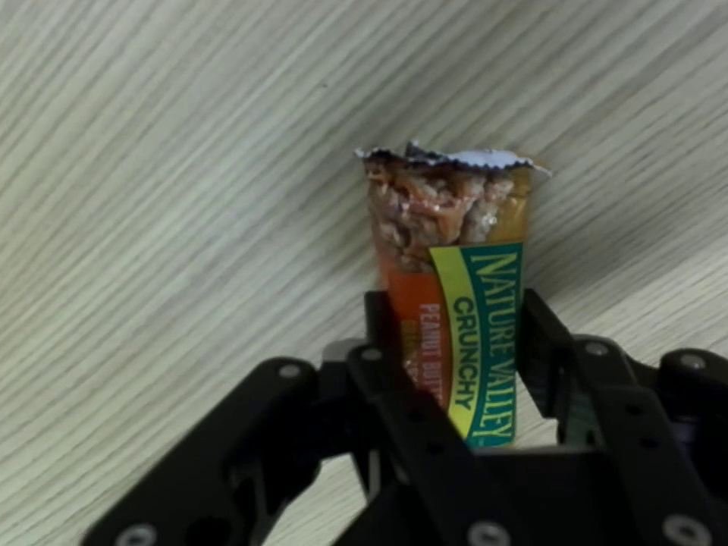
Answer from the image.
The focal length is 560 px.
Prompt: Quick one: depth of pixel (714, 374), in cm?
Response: It's roughly 11.8 cm from the lens.

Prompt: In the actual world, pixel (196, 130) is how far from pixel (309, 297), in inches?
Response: The distance is about 2.4 in.

